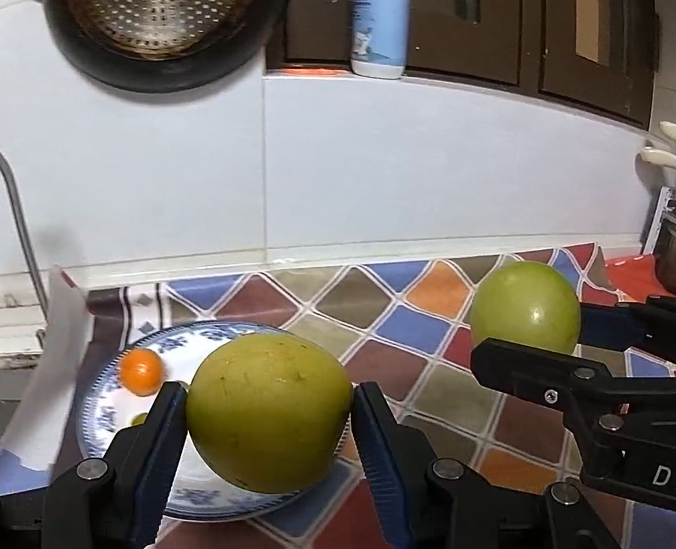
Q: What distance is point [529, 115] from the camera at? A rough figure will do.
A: Roughly 0.47 m.
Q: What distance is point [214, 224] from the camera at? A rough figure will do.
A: Roughly 0.42 m.
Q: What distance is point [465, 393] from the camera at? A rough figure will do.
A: Roughly 0.36 m.
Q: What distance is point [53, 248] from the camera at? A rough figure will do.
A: Roughly 0.37 m.
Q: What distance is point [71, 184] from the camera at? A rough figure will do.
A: Roughly 0.34 m.
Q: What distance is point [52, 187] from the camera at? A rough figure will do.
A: Roughly 0.34 m.
